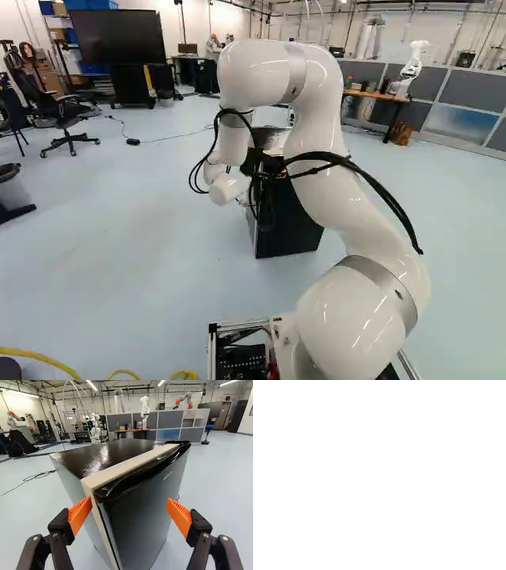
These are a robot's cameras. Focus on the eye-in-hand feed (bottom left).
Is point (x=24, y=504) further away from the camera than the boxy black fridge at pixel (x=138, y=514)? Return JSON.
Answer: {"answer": true}
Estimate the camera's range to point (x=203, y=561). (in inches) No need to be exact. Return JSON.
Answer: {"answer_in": 3}
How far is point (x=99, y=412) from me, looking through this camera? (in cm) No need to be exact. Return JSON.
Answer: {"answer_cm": 679}
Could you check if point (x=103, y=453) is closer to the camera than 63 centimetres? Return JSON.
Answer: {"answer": true}
